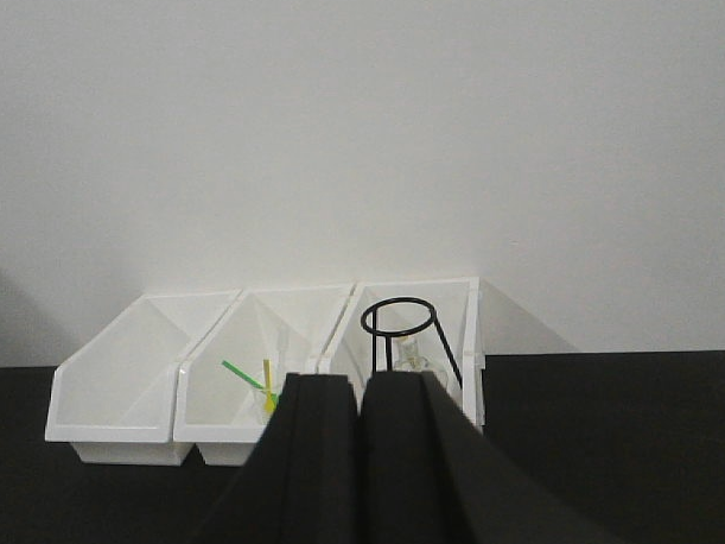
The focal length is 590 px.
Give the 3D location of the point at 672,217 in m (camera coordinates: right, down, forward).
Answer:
(0.337, -0.059, 0.650)

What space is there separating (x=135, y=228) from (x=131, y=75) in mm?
201

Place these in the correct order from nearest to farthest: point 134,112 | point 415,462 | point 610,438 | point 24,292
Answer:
point 415,462 < point 610,438 < point 134,112 < point 24,292

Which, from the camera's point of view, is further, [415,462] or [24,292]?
[24,292]

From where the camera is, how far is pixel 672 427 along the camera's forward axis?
0.601 m

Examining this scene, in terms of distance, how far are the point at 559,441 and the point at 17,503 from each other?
0.582 m

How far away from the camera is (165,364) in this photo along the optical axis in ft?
2.749

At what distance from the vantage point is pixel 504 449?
1.980ft

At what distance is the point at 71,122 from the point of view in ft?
2.451

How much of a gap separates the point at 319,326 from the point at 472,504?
71.7 centimetres

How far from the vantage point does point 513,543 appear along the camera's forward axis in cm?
6.5

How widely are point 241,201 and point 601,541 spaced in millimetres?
713

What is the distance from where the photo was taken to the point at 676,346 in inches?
27.97

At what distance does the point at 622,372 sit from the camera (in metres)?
0.692

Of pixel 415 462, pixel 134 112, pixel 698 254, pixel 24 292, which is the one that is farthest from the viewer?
pixel 24 292

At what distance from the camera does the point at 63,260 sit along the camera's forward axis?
0.840 m

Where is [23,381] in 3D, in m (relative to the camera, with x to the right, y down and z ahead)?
(-0.512, 0.166, 0.897)

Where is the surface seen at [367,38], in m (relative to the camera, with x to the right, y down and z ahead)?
(0.005, -0.252, 0.633)

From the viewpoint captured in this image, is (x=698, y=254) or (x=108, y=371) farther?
(x=108, y=371)

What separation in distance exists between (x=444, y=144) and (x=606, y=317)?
28.6 cm

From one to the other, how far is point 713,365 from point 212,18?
686mm

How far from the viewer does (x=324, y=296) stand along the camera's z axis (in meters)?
0.765

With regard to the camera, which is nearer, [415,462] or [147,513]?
[415,462]
